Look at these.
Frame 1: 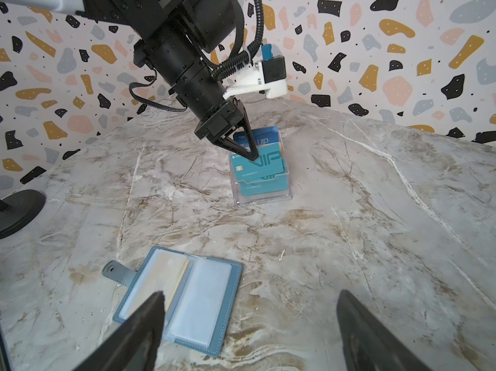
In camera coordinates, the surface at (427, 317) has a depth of 9 inches.
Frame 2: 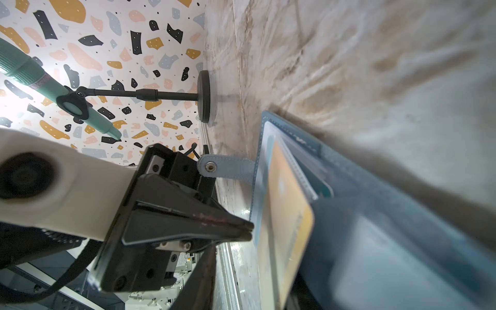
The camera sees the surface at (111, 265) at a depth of 4 inches.
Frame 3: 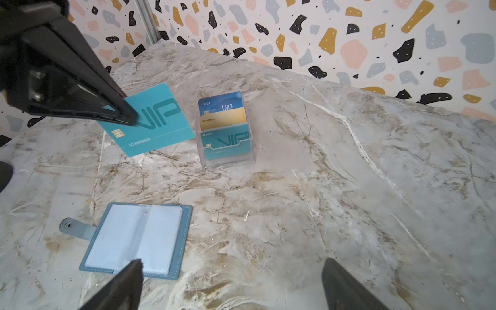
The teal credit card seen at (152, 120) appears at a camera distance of 7 inches.
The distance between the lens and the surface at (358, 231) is 12 inches.
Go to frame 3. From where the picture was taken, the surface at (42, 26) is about 5 inches away.
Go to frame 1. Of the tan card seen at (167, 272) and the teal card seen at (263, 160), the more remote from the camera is the teal card.
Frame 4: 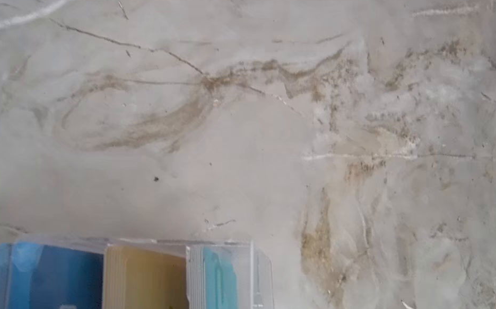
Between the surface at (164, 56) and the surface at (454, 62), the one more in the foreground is the surface at (164, 56).
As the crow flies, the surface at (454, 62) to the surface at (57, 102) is 11 inches.
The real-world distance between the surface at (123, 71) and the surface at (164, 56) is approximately 1 inch.
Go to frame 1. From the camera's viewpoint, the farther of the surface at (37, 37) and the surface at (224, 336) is the surface at (37, 37).
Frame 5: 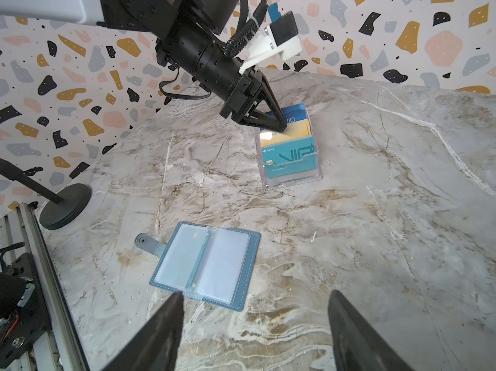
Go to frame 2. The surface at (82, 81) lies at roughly 19 inches from the camera.
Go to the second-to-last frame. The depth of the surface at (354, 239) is 9 inches.
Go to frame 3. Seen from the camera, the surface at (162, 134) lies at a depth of 7 inches.
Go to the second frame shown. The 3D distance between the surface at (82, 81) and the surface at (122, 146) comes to 9 inches.
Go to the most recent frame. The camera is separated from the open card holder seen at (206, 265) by 12 inches.
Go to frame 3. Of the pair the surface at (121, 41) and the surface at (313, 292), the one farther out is the surface at (121, 41).
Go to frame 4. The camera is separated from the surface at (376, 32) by 12 inches.
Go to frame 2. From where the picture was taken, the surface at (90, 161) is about 4 inches away.
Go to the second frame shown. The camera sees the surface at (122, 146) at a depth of 25 inches.
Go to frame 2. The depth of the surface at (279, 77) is 4 inches.
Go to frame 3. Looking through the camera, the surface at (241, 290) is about 10 inches away.
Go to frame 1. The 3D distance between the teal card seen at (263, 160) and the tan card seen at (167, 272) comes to 9 inches.
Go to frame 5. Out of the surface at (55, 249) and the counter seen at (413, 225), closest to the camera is the counter seen at (413, 225).
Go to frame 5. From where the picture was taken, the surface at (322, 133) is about 16 inches away.
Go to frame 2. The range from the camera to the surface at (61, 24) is 16 inches.
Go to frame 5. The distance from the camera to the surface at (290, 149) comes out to 14 inches.
